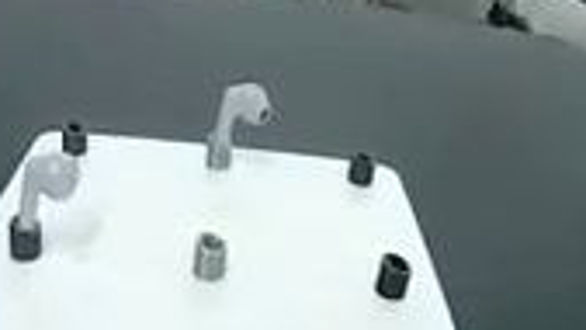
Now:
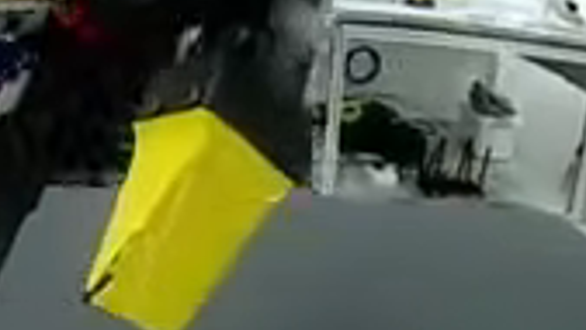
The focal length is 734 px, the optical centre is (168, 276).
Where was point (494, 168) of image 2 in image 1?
hidden
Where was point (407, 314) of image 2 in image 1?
[487, 88]
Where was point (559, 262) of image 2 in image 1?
out of view
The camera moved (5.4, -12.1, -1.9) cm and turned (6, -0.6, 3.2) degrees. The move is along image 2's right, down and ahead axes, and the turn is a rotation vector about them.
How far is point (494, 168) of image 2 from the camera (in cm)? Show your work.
Match in image 1: hidden, so can't triangulate
Estimated depth ≈ 276.7 cm
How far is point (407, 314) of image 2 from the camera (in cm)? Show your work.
Match in image 1: (487, 88)
Lens distortion: too large to triangulate
Estimated depth ≈ 49.7 cm
